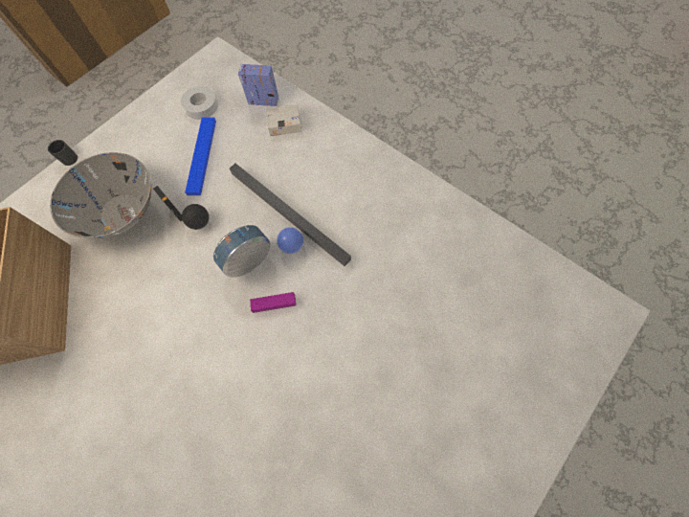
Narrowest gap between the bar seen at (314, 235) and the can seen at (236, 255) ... 2.2 inches
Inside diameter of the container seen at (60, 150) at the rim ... 1.1 inches
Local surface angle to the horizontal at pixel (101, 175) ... 54 degrees
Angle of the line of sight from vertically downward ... 23 degrees
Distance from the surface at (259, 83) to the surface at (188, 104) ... 5.9 inches
